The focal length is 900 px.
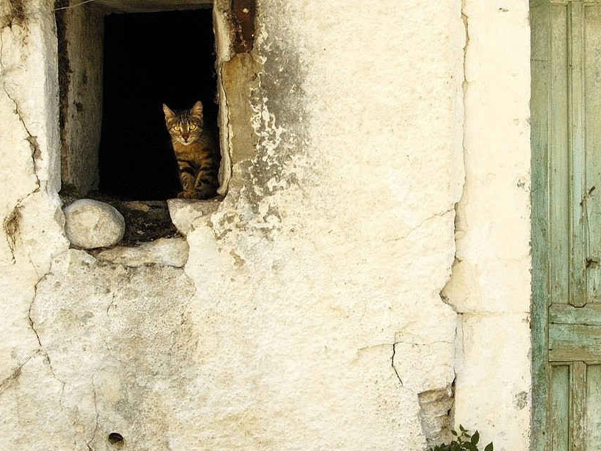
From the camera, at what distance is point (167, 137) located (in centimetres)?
444

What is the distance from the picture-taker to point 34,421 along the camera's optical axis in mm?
3135

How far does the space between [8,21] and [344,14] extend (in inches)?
44.2

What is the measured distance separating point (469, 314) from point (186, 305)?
970 mm

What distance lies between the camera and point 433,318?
3.03 meters

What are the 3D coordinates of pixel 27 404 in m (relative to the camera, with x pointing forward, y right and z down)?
(3.14, -0.92, 0.61)

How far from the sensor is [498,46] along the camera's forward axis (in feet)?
10.00

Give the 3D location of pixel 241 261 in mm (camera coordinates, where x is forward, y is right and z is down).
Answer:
(3087, -197, 125)

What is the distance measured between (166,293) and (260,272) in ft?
1.07

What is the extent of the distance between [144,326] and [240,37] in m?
1.02

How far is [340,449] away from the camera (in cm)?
305

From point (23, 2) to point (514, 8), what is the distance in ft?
5.44

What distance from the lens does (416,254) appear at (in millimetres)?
3043

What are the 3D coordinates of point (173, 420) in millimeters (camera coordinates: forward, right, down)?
(3097, -431, 669)

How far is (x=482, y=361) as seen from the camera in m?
3.03

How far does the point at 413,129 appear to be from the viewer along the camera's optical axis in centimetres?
306

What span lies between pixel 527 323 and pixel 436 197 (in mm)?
536

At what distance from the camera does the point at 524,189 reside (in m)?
3.03
